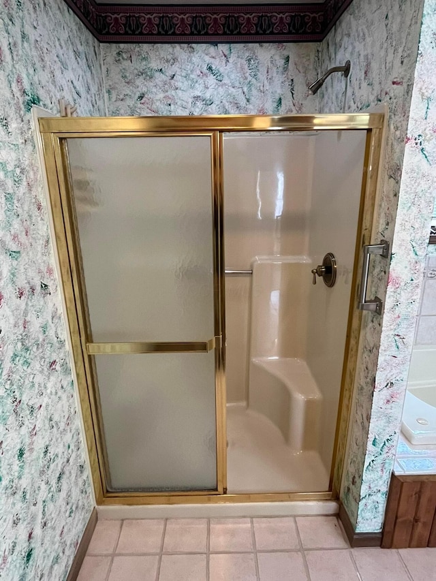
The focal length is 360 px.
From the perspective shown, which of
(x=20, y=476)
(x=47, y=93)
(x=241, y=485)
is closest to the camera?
(x=20, y=476)

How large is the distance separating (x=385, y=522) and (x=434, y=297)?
42.2 inches

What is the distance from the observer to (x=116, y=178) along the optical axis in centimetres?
125

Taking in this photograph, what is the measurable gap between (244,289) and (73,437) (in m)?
1.20

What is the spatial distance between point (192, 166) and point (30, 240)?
57cm

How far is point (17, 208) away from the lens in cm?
104

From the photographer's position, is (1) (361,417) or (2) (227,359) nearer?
(1) (361,417)

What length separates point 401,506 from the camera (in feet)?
4.61

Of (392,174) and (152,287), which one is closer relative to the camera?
(392,174)

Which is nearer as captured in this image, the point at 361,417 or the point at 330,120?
the point at 330,120

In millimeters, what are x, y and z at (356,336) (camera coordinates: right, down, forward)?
(535, 176, 1394)

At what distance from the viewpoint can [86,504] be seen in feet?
5.00

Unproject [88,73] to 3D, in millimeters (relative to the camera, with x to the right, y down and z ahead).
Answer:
(-593, -998, 1659)

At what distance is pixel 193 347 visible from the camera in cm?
141

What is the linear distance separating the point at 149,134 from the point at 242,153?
91 centimetres

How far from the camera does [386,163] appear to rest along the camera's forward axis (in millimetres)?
1169

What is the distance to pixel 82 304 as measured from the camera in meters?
1.36

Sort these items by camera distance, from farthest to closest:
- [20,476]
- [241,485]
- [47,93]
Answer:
[241,485] → [47,93] → [20,476]

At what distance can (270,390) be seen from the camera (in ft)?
7.00

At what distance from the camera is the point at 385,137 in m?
1.17

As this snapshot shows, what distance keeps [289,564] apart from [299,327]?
1.18 metres

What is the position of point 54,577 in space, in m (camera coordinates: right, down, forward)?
(-0.56, 0.99, 1.24)

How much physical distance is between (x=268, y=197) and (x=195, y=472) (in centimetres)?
146
